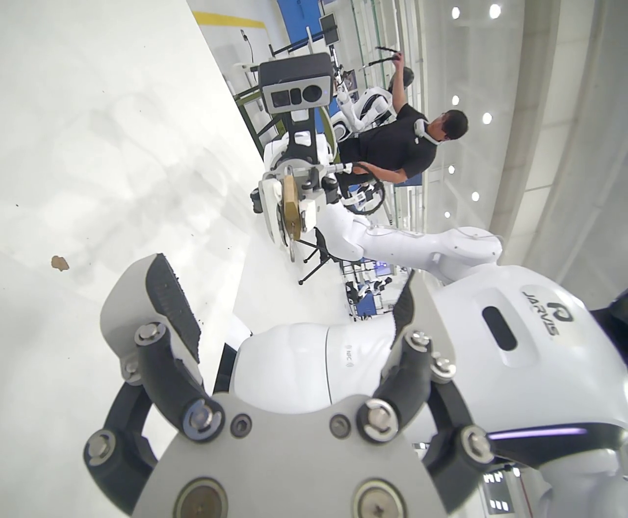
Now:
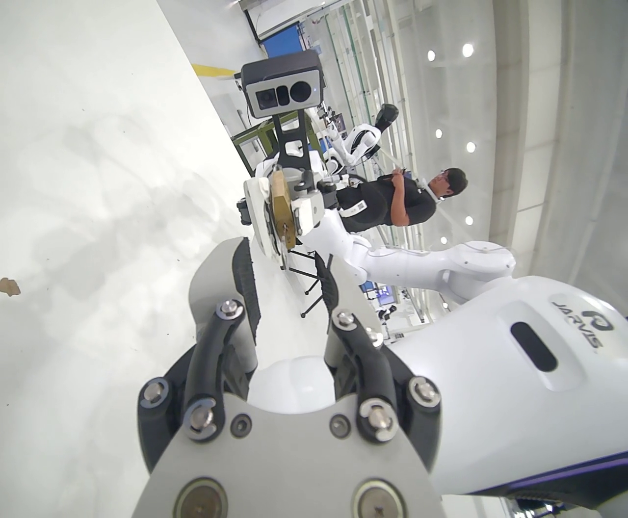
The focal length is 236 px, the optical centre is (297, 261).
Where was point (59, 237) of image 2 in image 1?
[95, 218]
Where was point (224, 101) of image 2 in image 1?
[228, 53]
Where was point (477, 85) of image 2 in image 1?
[500, 51]
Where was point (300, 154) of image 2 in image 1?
[308, 143]
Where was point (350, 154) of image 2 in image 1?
[359, 120]
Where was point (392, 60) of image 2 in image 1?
[414, 14]
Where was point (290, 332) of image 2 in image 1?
[289, 299]
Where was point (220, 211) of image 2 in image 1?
[228, 186]
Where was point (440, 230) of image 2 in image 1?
[445, 205]
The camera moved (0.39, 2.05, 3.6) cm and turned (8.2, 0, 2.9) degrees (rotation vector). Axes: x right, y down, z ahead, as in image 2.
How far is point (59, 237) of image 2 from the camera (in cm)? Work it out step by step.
In image 1: (95, 218)
Lens distortion: too large to triangulate
Depth by eye ≈ 18.8 cm
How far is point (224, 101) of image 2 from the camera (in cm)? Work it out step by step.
In image 1: (228, 53)
Lens distortion: too large to triangulate
Depth by eye ≈ 254.2 cm
